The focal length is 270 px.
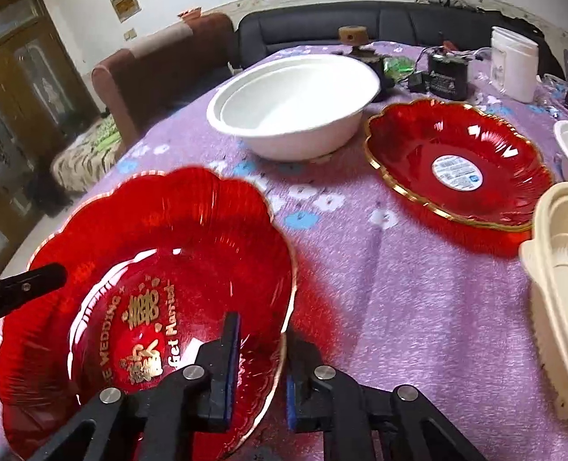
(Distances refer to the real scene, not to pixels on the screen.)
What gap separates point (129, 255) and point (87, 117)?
10.921 feet

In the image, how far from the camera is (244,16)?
1379mm

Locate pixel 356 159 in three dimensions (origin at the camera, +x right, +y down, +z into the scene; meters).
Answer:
(0.060, -0.059, 0.215)

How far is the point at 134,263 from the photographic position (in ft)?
0.591

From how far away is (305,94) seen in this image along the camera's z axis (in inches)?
10.25

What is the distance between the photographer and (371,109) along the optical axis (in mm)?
274

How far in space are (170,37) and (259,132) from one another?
1410 millimetres

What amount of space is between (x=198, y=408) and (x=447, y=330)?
0.392ft

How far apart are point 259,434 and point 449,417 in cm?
8.8

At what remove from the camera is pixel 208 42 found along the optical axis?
1.288 m

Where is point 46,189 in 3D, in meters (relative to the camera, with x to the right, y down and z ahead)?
(-2.208, -0.446, 1.825)

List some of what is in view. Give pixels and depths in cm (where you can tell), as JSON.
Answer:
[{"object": "large white bowl", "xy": [294, 102], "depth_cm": 26.5}, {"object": "white jar", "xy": [514, 62]}]

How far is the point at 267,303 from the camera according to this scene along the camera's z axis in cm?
13.2

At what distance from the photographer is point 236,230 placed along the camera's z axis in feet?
0.516

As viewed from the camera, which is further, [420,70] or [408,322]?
[420,70]

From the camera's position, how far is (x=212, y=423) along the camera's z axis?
0.058 metres

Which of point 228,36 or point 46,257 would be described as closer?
point 46,257

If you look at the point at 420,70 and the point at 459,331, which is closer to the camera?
the point at 459,331
